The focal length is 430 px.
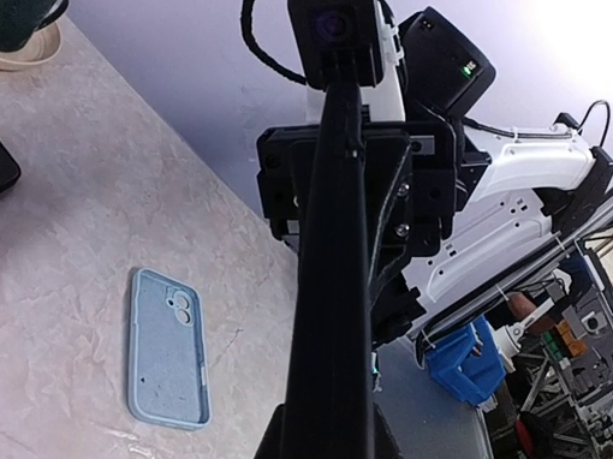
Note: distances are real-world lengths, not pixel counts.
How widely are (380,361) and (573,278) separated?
1.391ft

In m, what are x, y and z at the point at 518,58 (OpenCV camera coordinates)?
(0.337, -0.270, 0.580)

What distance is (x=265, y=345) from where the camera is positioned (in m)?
0.480

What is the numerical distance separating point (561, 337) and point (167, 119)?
4015mm

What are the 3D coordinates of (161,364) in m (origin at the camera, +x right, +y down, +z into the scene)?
(-0.125, 0.117, 0.341)

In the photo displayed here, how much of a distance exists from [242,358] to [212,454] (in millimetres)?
125

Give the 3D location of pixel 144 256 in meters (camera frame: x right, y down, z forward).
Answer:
(-0.165, 0.028, 0.413)

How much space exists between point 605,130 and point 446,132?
2.059 ft

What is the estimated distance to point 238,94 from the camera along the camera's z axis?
656 mm

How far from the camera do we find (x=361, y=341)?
61mm

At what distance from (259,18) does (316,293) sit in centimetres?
62.7

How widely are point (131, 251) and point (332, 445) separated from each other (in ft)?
1.294

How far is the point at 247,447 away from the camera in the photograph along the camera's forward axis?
35.8 cm

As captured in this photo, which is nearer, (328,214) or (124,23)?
(328,214)

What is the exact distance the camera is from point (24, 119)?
0.367 metres

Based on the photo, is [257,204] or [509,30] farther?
[257,204]

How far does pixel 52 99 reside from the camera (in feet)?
1.377

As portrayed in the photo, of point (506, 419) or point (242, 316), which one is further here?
point (506, 419)

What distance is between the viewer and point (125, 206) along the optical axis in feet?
1.415

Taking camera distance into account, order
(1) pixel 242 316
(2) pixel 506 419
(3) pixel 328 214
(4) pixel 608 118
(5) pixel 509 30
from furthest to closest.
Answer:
(2) pixel 506 419
(4) pixel 608 118
(5) pixel 509 30
(1) pixel 242 316
(3) pixel 328 214

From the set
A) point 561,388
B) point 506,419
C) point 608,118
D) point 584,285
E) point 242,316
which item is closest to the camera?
point 242,316

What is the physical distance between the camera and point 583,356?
10.476 ft

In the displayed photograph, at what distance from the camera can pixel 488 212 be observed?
1.608 feet
